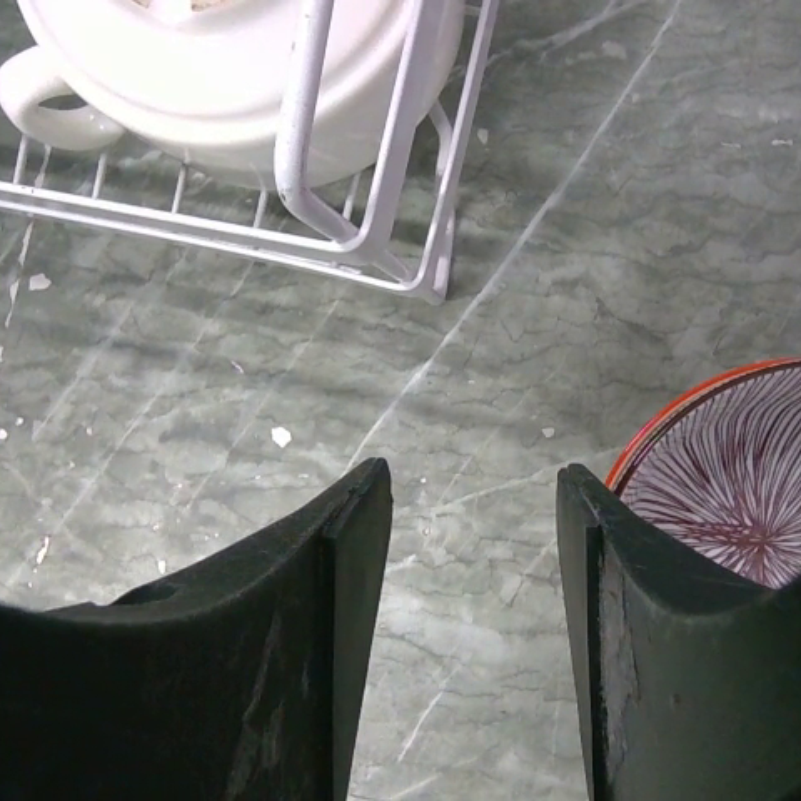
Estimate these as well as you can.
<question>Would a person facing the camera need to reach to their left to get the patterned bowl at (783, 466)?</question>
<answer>yes</answer>
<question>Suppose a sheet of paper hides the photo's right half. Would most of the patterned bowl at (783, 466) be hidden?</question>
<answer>yes</answer>
